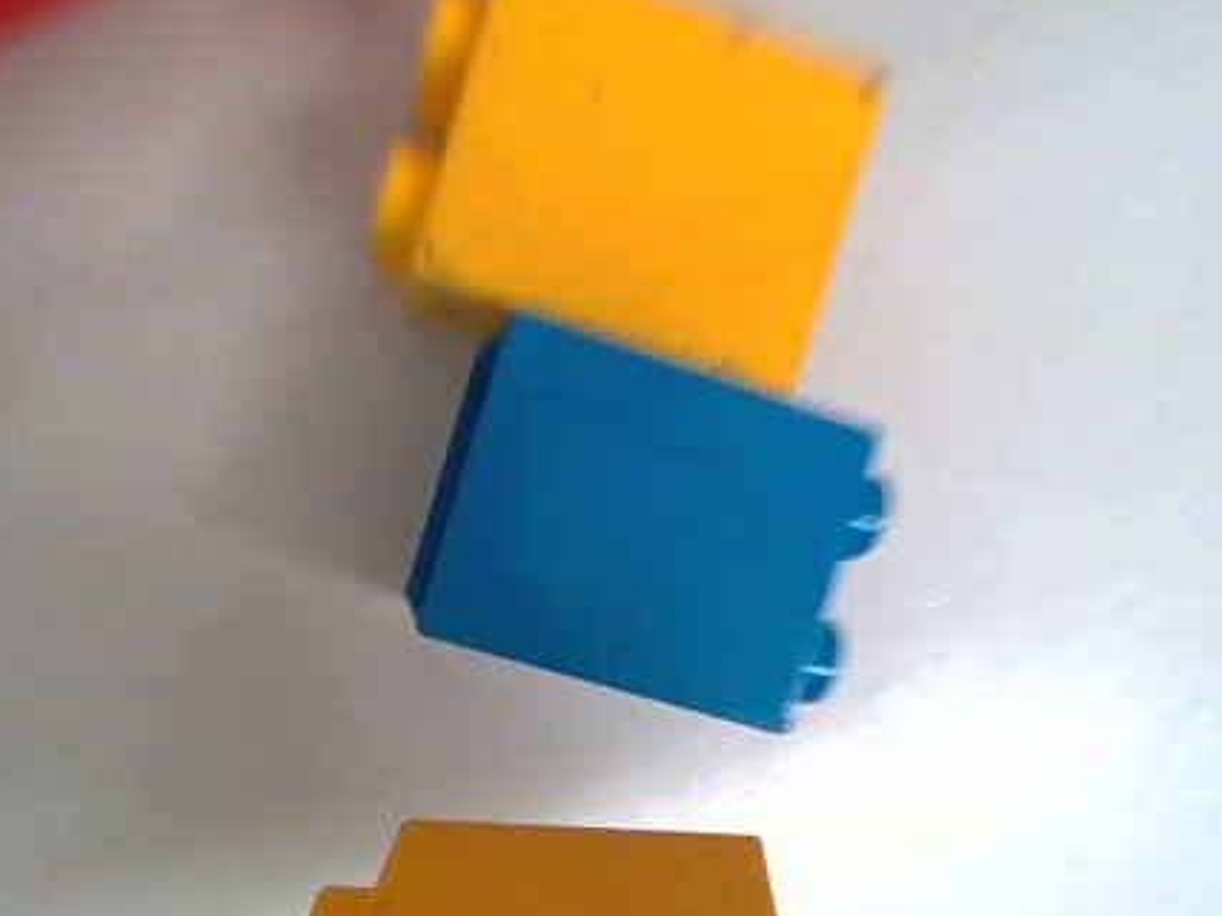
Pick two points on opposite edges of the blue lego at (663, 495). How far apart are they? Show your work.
True size ≈ 3.1 cm
Endpoints: (607, 683), (700, 373)
Size in the image = √((700 − 607)² + (683 − 373)²) = 324 px
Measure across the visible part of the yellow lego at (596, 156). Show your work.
True size ≈ 4.3 cm
Endpoints: (419, 106), (840, 226)
Size in the image = √((840 − 419)² + (226 − 106)²) = 438 px
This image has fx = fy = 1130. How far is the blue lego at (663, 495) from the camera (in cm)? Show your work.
Depth = focal length × true size ÷ size in the image = 1130 × 3.1 ÷ 324 = 10.8 cm
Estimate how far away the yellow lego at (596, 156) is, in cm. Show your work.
Depth = focal length × true size ÷ size in the image = 1130 × 4.3 ÷ 438 = 11.1 cm
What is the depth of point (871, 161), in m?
0.139
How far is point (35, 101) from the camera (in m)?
0.123
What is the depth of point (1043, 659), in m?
0.150
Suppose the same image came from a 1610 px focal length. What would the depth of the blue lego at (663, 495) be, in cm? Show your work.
Depth = focal length × true size ÷ size in the image = 1610 × 3.1 ÷ 324 = 15.4 cm
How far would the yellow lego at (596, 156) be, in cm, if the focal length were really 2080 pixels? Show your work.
Depth = focal length × true size ÷ size in the image = 2080 × 4.3 ÷ 438 = 20.4 cm
